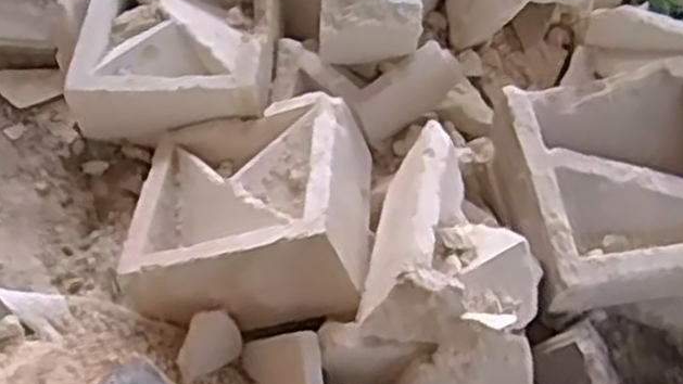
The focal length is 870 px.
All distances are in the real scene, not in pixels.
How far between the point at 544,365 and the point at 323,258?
21.7cm

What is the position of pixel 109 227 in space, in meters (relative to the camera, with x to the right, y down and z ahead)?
(-0.229, 0.035, 0.844)

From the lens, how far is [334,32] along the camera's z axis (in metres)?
0.835

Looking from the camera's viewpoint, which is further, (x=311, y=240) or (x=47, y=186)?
(x=47, y=186)

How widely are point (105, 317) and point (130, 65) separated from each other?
26.3 cm

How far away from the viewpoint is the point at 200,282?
2.420ft

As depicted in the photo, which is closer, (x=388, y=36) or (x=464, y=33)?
(x=388, y=36)

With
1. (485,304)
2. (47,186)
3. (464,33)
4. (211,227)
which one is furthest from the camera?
(464,33)

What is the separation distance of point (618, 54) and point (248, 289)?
1.703 feet

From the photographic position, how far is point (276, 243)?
2.314 feet

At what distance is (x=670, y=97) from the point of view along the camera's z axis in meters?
0.806

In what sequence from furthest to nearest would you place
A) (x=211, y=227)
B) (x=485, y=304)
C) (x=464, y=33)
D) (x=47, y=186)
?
(x=464, y=33) > (x=47, y=186) > (x=211, y=227) > (x=485, y=304)

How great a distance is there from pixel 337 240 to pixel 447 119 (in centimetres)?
29.3

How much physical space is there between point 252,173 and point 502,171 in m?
0.252

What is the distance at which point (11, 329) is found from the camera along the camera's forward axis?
2.462 feet

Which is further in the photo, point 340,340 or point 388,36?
point 388,36

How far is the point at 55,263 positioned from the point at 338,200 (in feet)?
0.930

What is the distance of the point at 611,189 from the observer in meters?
0.769

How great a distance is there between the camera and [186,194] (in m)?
0.823

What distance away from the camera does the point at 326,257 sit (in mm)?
705

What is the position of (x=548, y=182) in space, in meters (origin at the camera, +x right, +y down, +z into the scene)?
(0.179, -0.009, 0.764)

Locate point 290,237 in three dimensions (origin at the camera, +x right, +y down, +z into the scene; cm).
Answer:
(-4.1, 3.6, 69.9)

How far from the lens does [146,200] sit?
806mm
